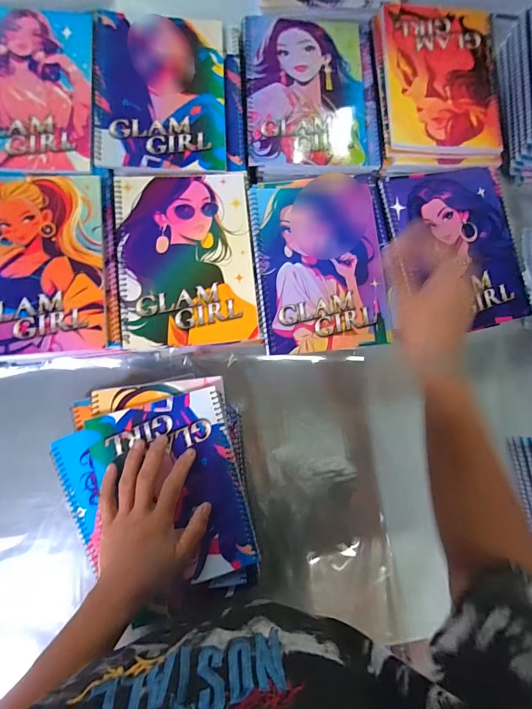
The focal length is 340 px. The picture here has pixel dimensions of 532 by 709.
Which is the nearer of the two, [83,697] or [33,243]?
[83,697]

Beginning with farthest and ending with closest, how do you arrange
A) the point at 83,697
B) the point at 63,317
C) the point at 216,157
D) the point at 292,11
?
the point at 292,11 > the point at 216,157 > the point at 63,317 > the point at 83,697

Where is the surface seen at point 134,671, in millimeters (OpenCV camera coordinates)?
(-93, 225, 244)

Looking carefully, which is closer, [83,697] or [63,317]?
[83,697]

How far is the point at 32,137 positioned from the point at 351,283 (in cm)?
39.3

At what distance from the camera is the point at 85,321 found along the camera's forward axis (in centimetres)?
36.7

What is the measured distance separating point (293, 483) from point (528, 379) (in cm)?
36.1

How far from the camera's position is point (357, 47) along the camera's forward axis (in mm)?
438

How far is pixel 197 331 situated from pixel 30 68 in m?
0.358

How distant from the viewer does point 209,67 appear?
0.414 m

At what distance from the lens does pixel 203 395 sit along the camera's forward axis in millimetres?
389

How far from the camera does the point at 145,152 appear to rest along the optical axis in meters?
0.395

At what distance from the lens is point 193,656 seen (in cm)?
24.8

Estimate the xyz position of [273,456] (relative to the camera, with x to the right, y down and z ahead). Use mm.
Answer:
(10, 132, 441)

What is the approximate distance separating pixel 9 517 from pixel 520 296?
2.193 ft

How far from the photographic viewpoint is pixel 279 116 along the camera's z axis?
1.362 ft

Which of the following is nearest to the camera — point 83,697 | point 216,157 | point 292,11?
point 83,697

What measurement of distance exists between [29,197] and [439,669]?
0.546 meters

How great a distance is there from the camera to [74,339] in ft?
1.192

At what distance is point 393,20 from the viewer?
1.444ft

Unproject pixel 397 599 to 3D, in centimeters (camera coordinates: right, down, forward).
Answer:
(16.1, 30.0, 42.0)

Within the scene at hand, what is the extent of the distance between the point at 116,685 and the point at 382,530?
0.323 m

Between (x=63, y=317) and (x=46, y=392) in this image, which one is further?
(x=46, y=392)
